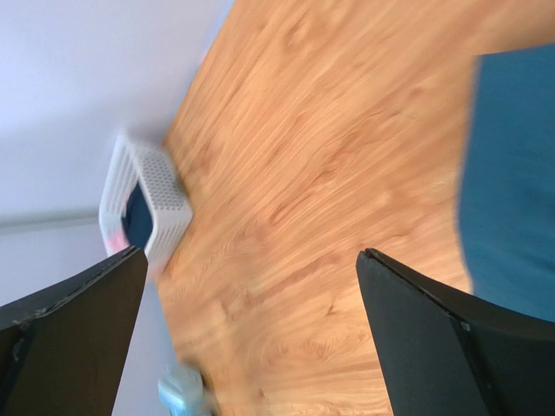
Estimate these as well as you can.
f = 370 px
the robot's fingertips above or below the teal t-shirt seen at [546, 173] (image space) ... below
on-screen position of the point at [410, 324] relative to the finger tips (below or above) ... below
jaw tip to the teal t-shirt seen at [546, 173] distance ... 282 millimeters
